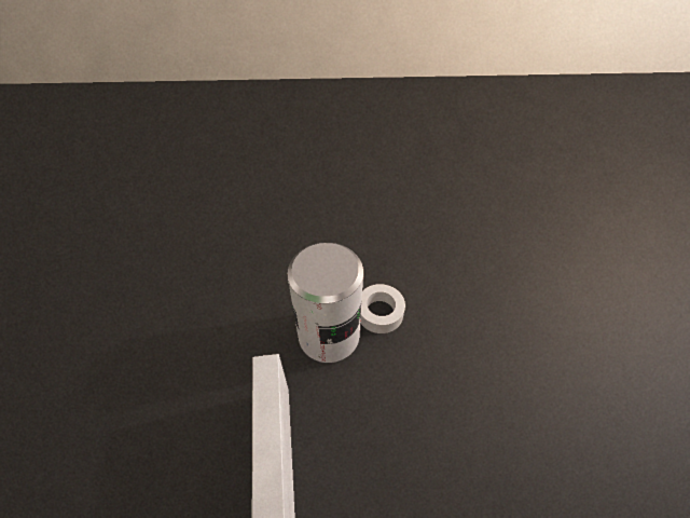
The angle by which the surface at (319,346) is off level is 90 degrees.
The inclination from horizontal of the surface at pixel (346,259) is 0 degrees.
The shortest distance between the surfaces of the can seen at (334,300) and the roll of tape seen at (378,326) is 0.5 centimetres.
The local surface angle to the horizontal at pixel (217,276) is 0 degrees.
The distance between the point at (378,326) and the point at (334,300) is 11.8 centimetres.
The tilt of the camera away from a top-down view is 39 degrees.
